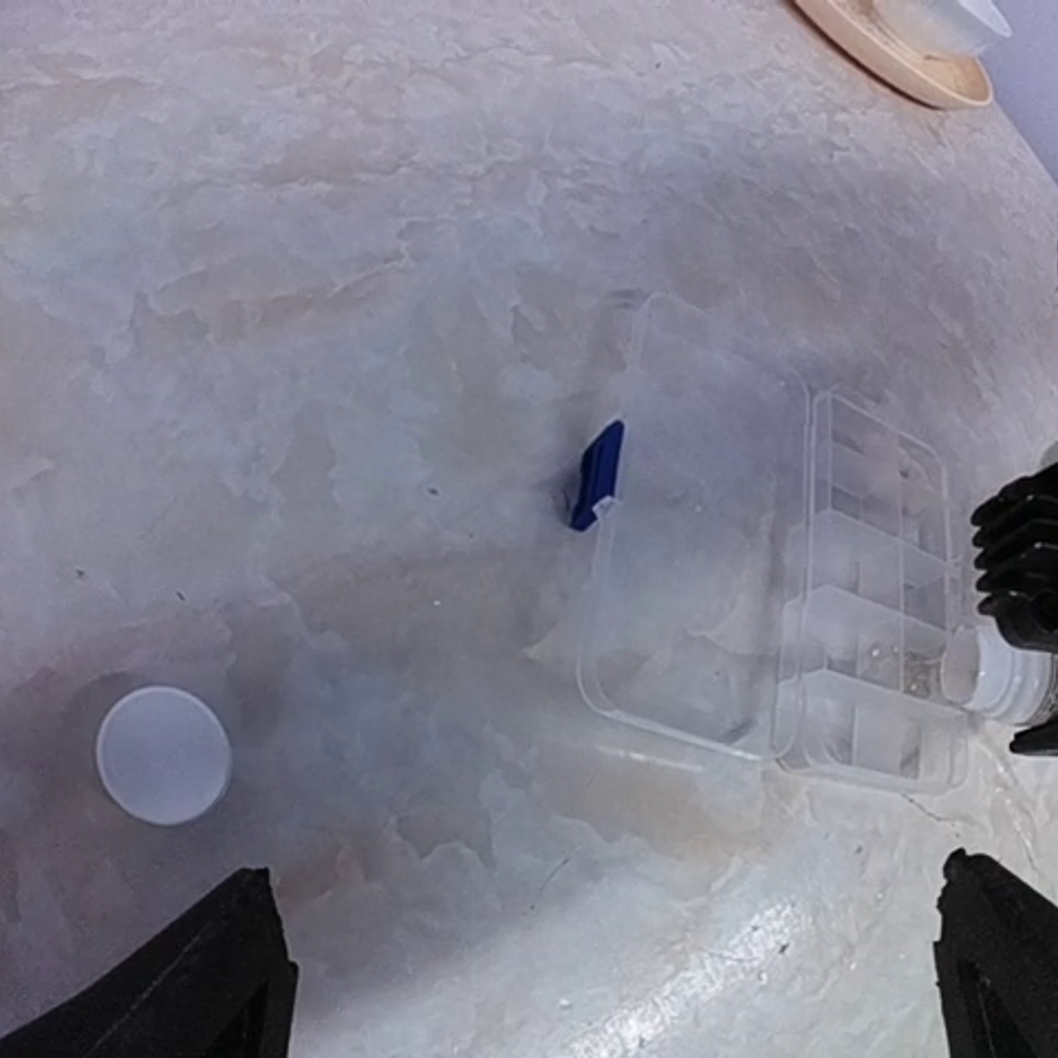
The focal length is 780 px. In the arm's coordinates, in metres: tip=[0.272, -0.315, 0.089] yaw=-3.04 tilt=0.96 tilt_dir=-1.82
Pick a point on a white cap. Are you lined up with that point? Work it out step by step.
White cap: pixel (162, 748)
Spot straight below the gripper: (453, 890)
Gap right in the picture ≈ -0.066 m
Gap up in the picture ≈ 0.025 m
Picture right, in the arm's axes = (cos(yaw), sin(yaw)) = (cos(-3.04), sin(-3.04)) = (-0.995, -0.101)
Picture up, in the arm's axes = (-sin(yaw), cos(yaw)) = (0.101, -0.995)
Move = gap right × picture right + gap up × picture up = -0.066 × (-0.995, -0.101) + 0.025 × (0.101, -0.995) = (0.068, -0.018) m
New position = tip + move = (0.272, -0.315) + (0.068, -0.018) = (0.340, -0.333) m
Length of the move = √(0.068² + (-0.018)²) = 0.070 m
Lined up (within 0.02 m)? 0.070 ≥ 0.02, so no
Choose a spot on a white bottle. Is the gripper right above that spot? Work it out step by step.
White bottle: pixel (1008, 684)
Spot straight below the gripper: (453, 890)
Gap right in the picture ≈ 0.148 m
Gap up in the picture ≈ 0.047 m
Picture right, in the arm's axes = (cos(yaw), sin(yaw)) = (cos(-3.04), sin(-3.04)) = (-0.995, -0.101)
Picture up, in the arm's axes = (-sin(yaw), cos(yaw)) = (0.101, -0.995)
Move = gap right × picture right + gap up × picture up = 0.148 × (-0.995, -0.101) + 0.047 × (0.101, -0.995) = (-0.143, -0.062) m
New position = tip + move = (0.272, -0.315) + (-0.143, -0.062) = (0.129, -0.377) m
Length of the move = √((-0.143)² + (-0.062)²) = 0.156 m
Lined up (within 0.02 m)? 0.156 ≥ 0.02, so no
